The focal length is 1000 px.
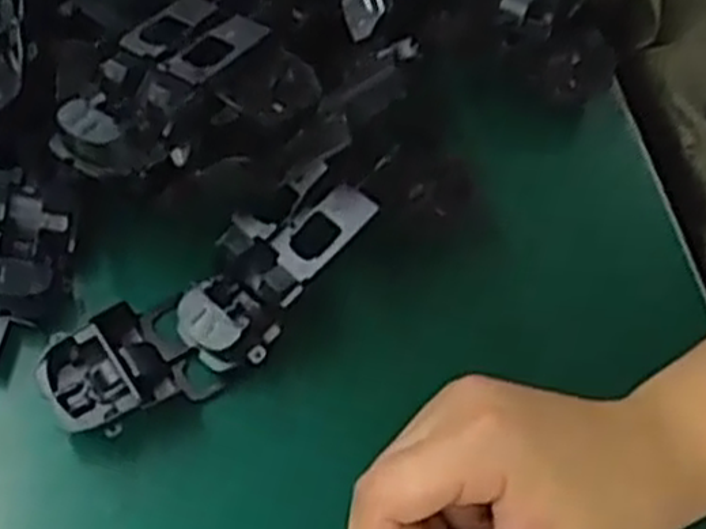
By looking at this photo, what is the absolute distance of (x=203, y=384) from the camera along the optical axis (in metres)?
0.368

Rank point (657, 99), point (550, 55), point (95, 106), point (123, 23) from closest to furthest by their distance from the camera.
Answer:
point (95, 106) < point (123, 23) < point (550, 55) < point (657, 99)

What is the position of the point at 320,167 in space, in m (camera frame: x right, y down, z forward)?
(-0.013, -0.034, 0.366)

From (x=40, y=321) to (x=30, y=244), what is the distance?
2.9 cm

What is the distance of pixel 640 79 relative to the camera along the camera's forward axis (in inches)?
32.21

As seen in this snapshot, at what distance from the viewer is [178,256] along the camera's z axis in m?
0.378

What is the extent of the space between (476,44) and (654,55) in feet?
1.448

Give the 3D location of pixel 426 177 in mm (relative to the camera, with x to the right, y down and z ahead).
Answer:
(28, -33, 410)

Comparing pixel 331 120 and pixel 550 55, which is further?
pixel 550 55

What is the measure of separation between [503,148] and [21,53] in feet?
0.642

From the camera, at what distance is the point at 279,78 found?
37.1cm

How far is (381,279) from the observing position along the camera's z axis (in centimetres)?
39.5

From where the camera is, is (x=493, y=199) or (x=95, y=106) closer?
(x=95, y=106)

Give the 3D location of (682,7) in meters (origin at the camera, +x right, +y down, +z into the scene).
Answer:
(0.245, -0.191, 0.824)

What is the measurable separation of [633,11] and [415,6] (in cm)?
46.5

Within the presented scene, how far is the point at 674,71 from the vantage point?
2.666ft

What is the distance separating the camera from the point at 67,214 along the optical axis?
14.44 inches

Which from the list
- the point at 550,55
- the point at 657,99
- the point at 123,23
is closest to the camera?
the point at 123,23

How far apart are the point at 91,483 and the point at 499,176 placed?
20.6 centimetres

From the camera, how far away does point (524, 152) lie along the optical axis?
1.425 feet

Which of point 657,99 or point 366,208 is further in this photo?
point 657,99

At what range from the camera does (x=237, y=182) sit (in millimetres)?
358

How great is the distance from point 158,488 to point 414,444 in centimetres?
9.9
